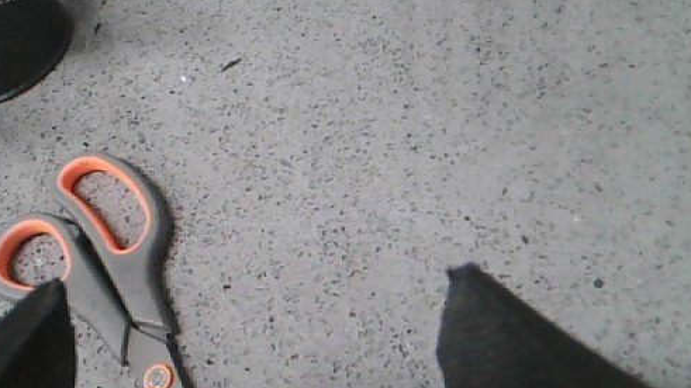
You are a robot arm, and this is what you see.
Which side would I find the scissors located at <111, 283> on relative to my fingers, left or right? Left
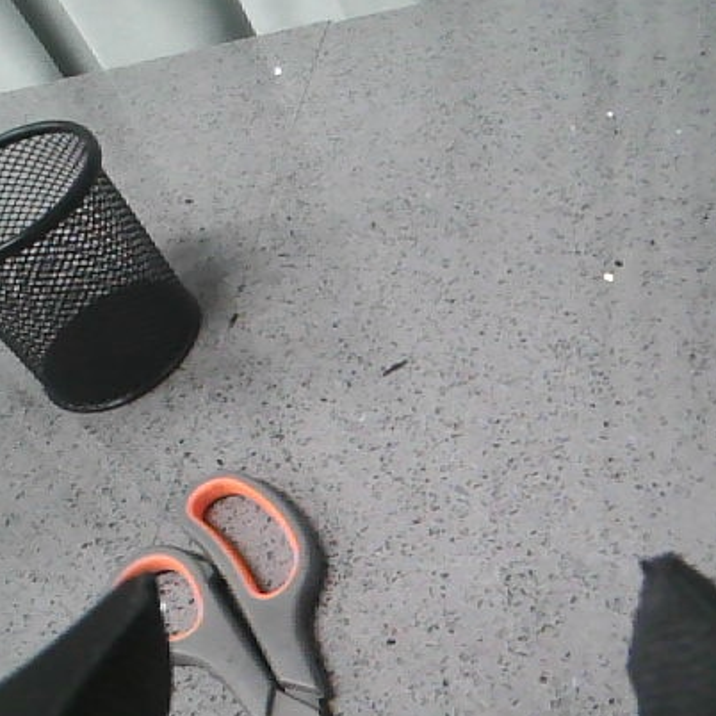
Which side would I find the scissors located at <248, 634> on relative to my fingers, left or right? Left
